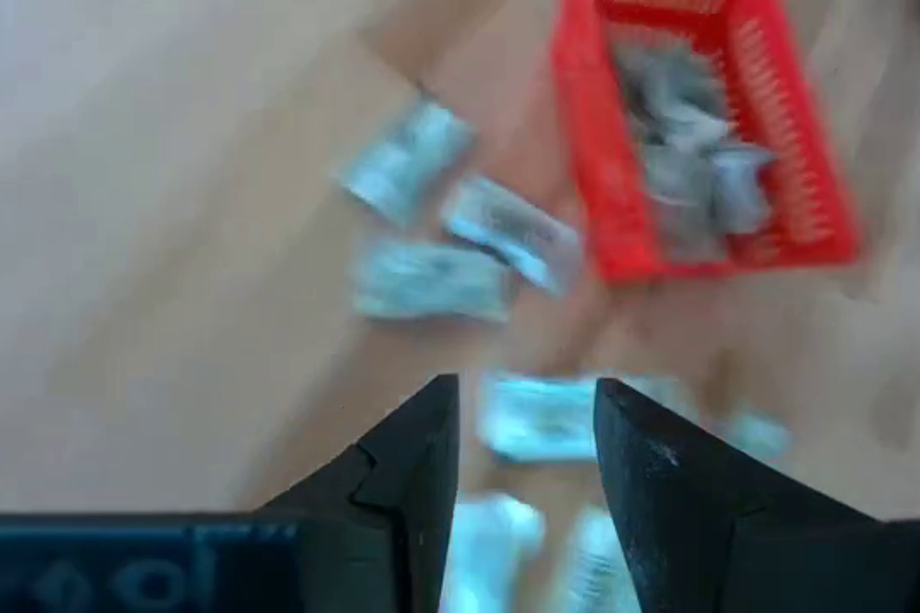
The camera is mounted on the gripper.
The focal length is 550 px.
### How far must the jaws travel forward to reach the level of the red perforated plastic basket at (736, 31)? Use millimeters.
218mm.

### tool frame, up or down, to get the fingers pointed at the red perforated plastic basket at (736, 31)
Up.

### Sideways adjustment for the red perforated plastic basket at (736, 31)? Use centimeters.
Right: 12cm.

